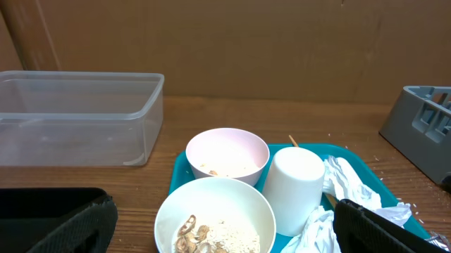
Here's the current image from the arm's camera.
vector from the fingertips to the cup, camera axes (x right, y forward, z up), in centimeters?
(7.0, 14.3, -3.5)
